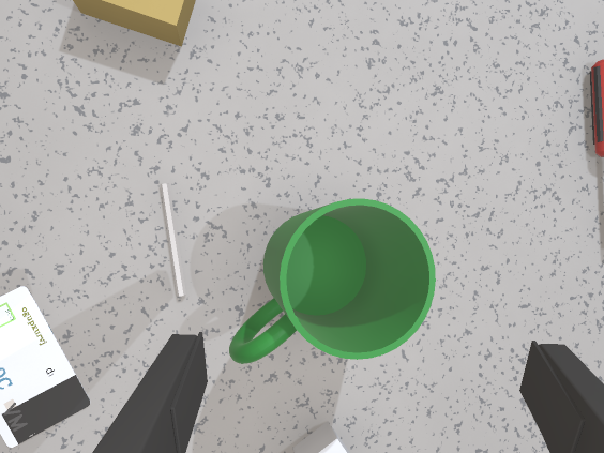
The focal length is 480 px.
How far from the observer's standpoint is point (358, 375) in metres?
0.333

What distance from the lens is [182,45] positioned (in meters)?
0.320

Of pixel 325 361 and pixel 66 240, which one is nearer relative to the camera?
pixel 66 240

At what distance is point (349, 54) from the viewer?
0.337 m

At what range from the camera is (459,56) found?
1.144 feet

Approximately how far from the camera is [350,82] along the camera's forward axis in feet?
1.104

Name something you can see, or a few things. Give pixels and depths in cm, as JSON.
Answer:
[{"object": "card", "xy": [20, 367], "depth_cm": 30.1}, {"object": "mug", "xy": [343, 283], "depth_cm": 32.8}]

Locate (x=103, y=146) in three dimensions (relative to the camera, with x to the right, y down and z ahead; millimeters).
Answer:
(-127, -51, 312)

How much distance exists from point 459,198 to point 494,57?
10.8cm

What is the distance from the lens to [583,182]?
36.1 centimetres

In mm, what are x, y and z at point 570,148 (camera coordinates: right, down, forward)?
(201, -59, 360)

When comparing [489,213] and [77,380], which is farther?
[489,213]

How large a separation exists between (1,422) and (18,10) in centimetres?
25.6

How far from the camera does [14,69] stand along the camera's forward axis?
0.305 meters

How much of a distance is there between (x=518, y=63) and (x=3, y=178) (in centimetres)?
36.1

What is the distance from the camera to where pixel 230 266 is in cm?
32.2

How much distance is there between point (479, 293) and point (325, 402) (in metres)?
0.134
